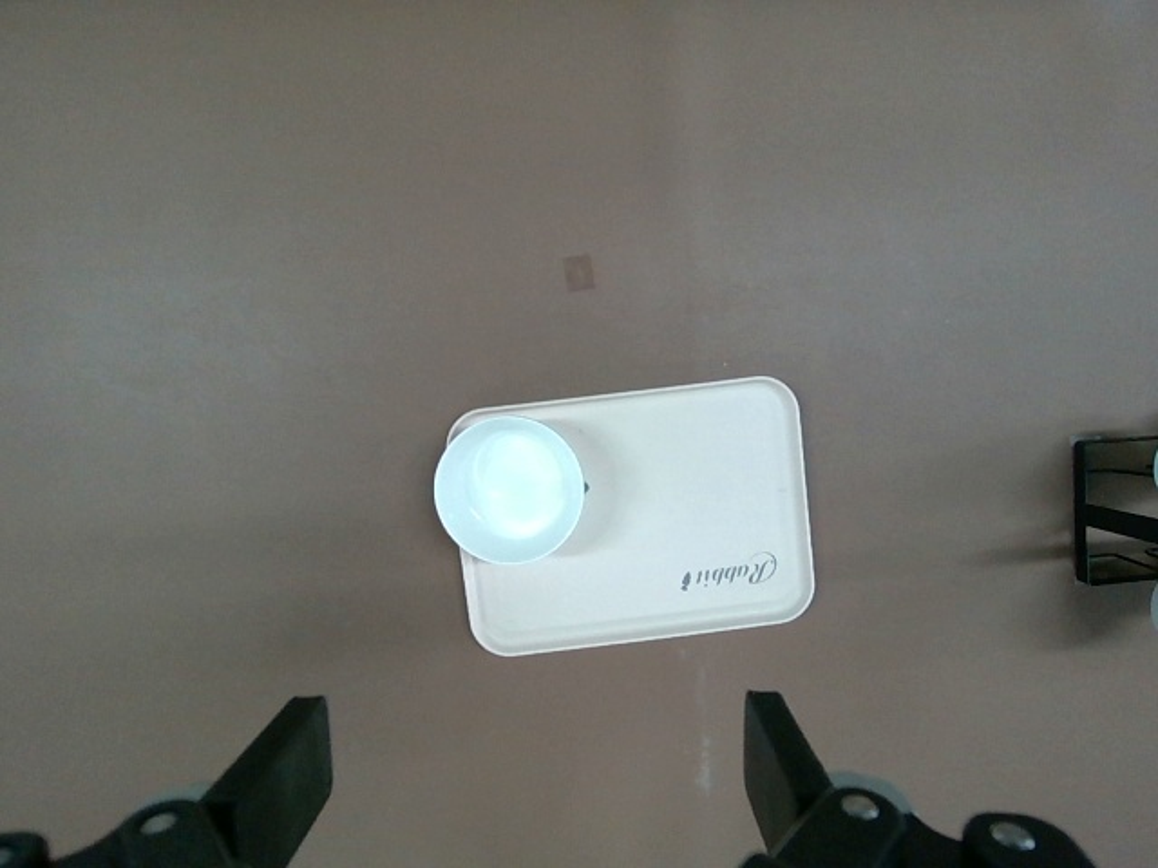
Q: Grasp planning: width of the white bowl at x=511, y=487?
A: Just about 12.0 centimeters.
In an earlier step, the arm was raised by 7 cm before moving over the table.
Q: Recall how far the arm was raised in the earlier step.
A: The arm was raised by 7 cm.
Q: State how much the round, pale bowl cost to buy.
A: Can't tell from the photo
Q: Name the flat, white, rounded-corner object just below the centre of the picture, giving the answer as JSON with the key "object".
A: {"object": "tray"}
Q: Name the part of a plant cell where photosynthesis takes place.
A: The chloroplast
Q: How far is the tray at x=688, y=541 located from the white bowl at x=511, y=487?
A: approx 16.3 centimeters
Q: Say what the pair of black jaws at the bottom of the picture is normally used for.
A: Gripping and picking up objects
